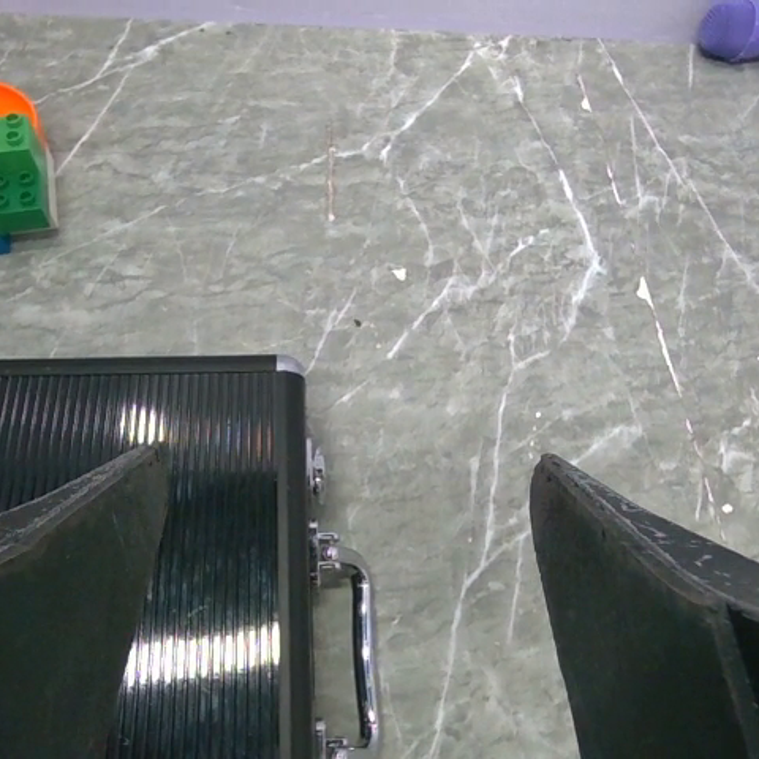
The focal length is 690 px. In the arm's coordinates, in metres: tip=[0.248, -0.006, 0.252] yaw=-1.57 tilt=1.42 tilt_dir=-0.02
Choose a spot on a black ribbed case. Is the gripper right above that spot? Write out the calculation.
Black ribbed case: at (0, 427)
Spot straight below the gripper: (320, 630)
Gap right in the image ≈ -0.160 m
Gap up in the image ≈ 0.086 m
Image right, in the arm's axes = (cos(yaw), sin(yaw)) = (cos(-1.57), sin(-1.57)) = (0.001, -1.000)
Image up, in the arm's axes = (-sin(yaw), cos(yaw)) = (1.000, 0.001)
Move = gap right * image right + gap up * image up = -0.160 * (0.001, -1.000) + 0.086 * (1.000, 0.001) = (0.086, 0.160) m
New position = tip + move = (0.248, -0.006) + (0.086, 0.160) = (0.334, 0.154) m
Distance to move = sqrt(0.086^2 + 0.160^2) = 0.182 m
Lined up (within 0.02 m)? 0.182 >= 0.02, so no
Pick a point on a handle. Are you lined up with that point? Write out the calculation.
Handle: at (340, 560)
Spot straight below the gripper: (320, 630)
Gap right in the image ≈ 0.010 m
Gap up in the image ≈ 0.040 m
Image right, in the arm's axes = (cos(yaw), sin(yaw)) = (cos(-1.57), sin(-1.57)) = (0.001, -1.000)
Image up, in the arm's axes = (-sin(yaw), cos(yaw)) = (1.000, 0.001)
Move = gap right * image right + gap up * image up = 0.010 * (0.001, -1.000) + 0.040 * (1.000, 0.001) = (0.040, -0.010) m
New position = tip + move = (0.248, -0.006) + (0.040, -0.010) = (0.288, -0.016) m
Distance to move = sqrt(0.040^2 + (-0.010)^2) = 0.041 m
Lined up (within 0.02 m)? 0.041 >= 0.02, so no
